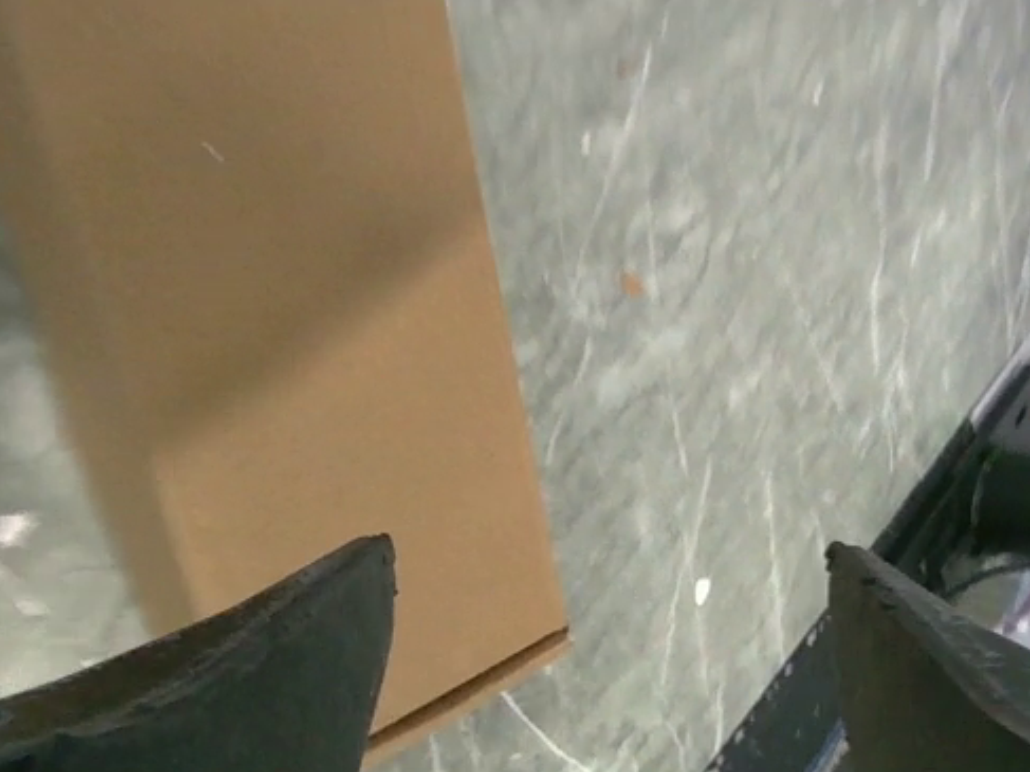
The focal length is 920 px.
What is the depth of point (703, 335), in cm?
36.1
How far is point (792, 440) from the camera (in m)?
0.410
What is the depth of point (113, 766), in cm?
7.1
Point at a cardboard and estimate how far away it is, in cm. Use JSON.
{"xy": [221, 108], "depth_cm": 18.1}
